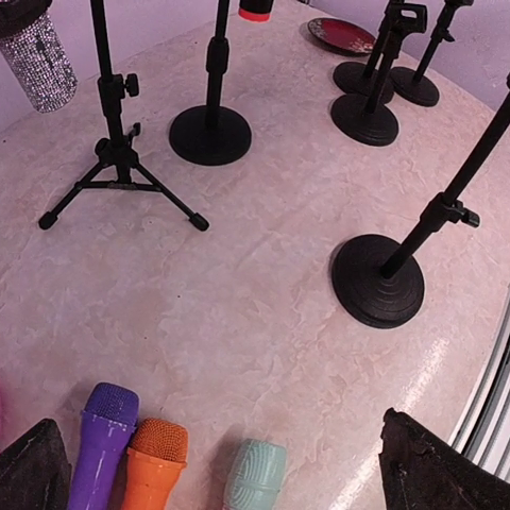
Please say whether the tripod stand located at <115, 151> lies to the right of the robot's hand. (Y/N) N
Please say whether the short round-base stand located at <381, 302> lies to the right of the robot's hand. (Y/N) Y
Please say whether the silver glitter microphone located at <20, 27> lies to the right of the robot's hand. (Y/N) N
how much further forward from fingertips to the short round-base stand located at <381, 302>
Answer in m. A rough figure will do. Just the number. 0.25
